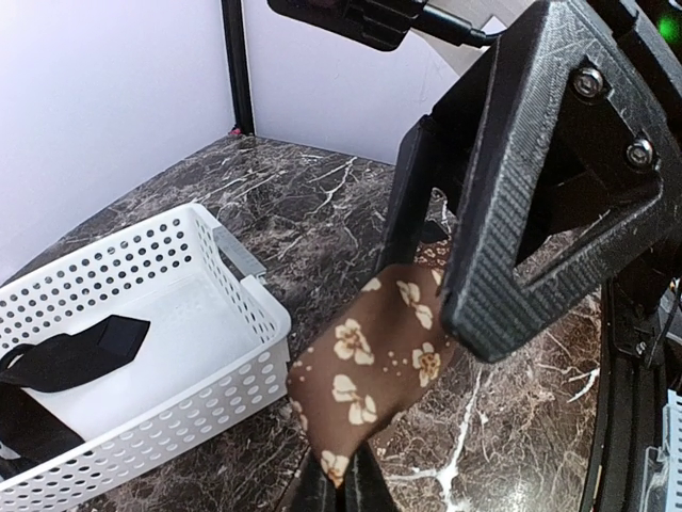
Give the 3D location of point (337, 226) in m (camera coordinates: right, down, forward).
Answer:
(0.007, -0.038, 0.453)

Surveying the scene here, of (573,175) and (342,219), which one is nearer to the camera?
(573,175)

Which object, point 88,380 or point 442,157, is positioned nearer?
point 442,157

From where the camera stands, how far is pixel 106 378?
282 millimetres

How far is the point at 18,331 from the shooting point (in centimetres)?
27.8

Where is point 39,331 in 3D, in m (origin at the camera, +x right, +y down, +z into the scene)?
(-0.308, 0.078, 0.296)

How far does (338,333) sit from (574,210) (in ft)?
0.304

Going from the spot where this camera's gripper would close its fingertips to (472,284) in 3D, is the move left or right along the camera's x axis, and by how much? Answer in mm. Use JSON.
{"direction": "right", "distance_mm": 21}

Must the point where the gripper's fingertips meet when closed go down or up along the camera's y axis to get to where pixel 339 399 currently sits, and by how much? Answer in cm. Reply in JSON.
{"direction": "up", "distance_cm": 2.4}

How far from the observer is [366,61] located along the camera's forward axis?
575mm

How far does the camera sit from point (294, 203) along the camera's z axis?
500 millimetres

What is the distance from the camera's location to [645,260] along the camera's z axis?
29.1 cm

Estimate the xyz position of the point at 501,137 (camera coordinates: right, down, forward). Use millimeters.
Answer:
(31, -22, 60)

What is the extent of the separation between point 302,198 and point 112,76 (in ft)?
1.271

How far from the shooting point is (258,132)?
0.805 metres

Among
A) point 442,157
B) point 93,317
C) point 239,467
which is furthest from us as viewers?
point 93,317

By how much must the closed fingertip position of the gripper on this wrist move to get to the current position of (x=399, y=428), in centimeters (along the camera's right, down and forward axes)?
(4.9, 7.6, 16.3)

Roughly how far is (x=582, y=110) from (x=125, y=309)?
15.99 inches

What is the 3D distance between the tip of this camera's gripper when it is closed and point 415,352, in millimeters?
36

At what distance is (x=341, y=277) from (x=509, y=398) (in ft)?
0.678

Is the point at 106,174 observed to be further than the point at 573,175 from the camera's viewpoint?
Yes

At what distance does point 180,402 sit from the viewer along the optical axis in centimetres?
19.0

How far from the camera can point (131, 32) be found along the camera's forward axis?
47.1cm

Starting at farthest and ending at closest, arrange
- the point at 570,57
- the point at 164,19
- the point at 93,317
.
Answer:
the point at 164,19 → the point at 93,317 → the point at 570,57

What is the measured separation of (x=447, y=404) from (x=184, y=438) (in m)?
0.201

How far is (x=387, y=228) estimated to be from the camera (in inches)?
4.46

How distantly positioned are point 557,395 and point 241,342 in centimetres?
28.7
